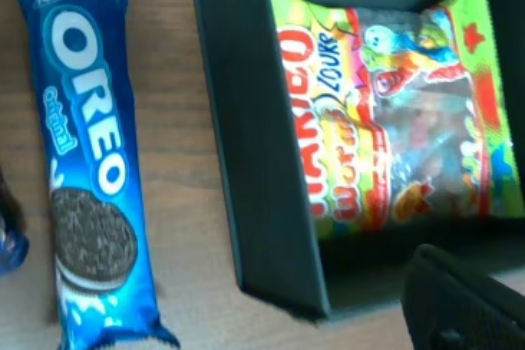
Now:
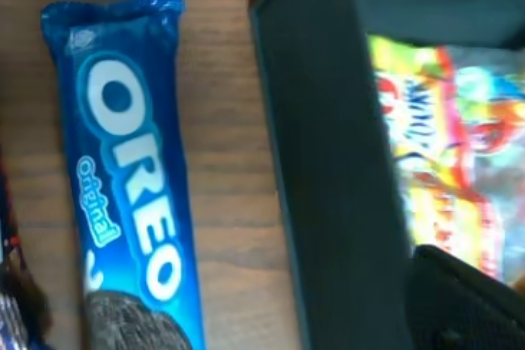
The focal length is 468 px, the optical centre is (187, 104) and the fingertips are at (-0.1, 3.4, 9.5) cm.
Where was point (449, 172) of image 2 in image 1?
[355, 110]
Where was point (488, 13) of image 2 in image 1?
out of view
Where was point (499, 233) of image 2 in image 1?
[390, 155]
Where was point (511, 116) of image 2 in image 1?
[407, 65]
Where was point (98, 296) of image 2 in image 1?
[60, 192]
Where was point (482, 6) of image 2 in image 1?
out of view
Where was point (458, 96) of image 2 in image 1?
[364, 48]
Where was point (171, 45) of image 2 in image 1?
[121, 1]
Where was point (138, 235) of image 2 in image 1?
[91, 145]
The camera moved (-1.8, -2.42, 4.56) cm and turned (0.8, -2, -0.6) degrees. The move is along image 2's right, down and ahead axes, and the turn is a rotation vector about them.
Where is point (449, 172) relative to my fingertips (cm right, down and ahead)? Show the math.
In image 1: (355, 110)
Lens distortion: small
With the camera's turn undone = (355, 110) rotated by (-0.8, 2, 0.6) degrees = (374, 119)
Disparity in x = 374 − 449 = -75 px
Pixels from centre = 374 − 187 = 187 px
Depth = (focal length × move right − pixels from centre × move ahead) / disparity = (468 × (-1.8) − 187 × 4.56) / (-75) = (-842.4 − 852.72) / (-75) = -1695.12 / (-75) = 22.6 cm
Right of the camera = (x − centre x) × depth / focal length = (449 − 187) × 22.6 / 468 = 12.7 cm
Down from the camera = (y − centre y) × depth / focal length = (172 − 104) × 22.6 / 468 = 3.3 cm
Offset = (right, down, depth) − fingertips = (12.7, 3.3, 22.6) − (-0.1, 3.4, 9.5) = (12.8, -0.1, 13.1) cm
Between the fingers? no
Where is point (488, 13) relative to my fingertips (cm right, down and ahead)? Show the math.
In image 1: out of view, so can't triangulate
Depth ≈ 26.3 cm
Right of the camera ≈ 17.1 cm
Down from the camera ≈ -5.2 cm
Offset = (right, down, depth) − fingertips = (17.1, -5.2, 26.3) − (-0.1, 3.4, 9.5) = (17.2, -8.6, 16.8) cm
Between the fingers? no
